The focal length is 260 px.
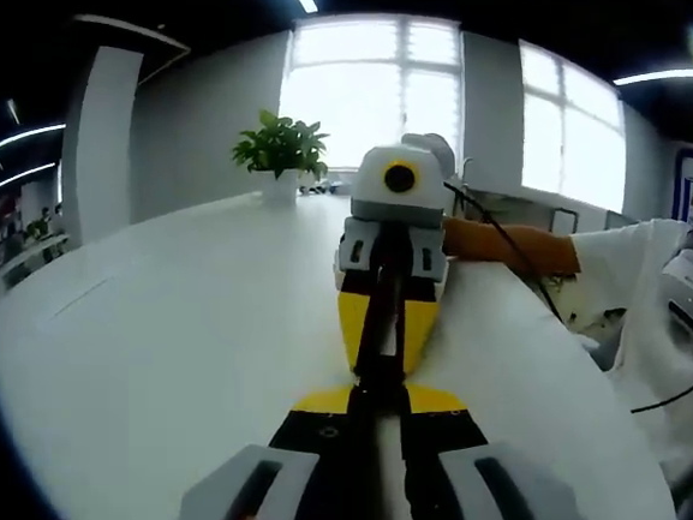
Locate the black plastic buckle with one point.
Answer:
[376,372]

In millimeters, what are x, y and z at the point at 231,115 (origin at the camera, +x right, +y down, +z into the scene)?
(-1203, -1458, 2097)

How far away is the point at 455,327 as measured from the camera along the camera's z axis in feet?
0.595

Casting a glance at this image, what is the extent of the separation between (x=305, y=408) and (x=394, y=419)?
5.1 centimetres

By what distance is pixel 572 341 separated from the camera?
14.1cm

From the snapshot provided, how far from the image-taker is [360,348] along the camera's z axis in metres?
0.139

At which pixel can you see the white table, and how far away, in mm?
(155,327), 167 mm

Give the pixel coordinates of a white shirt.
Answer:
[647,279]

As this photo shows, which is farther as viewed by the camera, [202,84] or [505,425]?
[202,84]

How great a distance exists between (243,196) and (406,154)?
50.59 inches

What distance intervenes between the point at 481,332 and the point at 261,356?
0.162 m

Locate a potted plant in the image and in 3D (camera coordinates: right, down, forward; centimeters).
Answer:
[282, 153], at (-23.1, -37.8, 83.0)

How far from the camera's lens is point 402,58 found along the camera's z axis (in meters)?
1.816

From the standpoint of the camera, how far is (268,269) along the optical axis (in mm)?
291

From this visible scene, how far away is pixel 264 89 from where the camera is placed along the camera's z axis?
6.543ft

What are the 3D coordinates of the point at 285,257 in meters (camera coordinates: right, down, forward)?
(-0.081, -0.003, 0.330)

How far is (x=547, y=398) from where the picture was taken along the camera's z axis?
10.0 centimetres

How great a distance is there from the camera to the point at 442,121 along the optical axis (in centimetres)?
197.5

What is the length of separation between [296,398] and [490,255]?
305 millimetres

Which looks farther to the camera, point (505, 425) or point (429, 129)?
point (429, 129)

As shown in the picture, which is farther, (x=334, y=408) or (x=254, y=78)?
(x=254, y=78)
